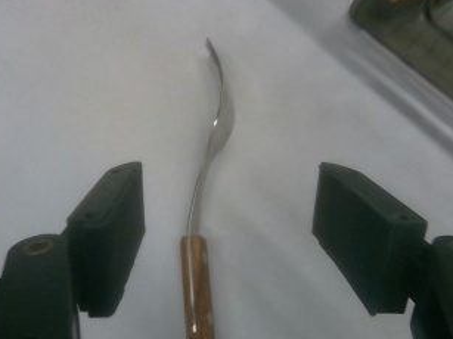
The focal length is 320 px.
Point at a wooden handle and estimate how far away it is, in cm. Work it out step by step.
Position in the image: (201, 291)
Edge pixels: (183, 288), (208, 286)
Size in the image = √((208 − 183)² + (288 − 286)²) = 25 px
Physical size ≈ 1.2 cm
Distance = focal length × physical size / size in the image = 320 × 1.2 / 25 = 15.4 cm
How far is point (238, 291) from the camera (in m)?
0.16
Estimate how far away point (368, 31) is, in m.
0.18
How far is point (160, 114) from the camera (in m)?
0.18
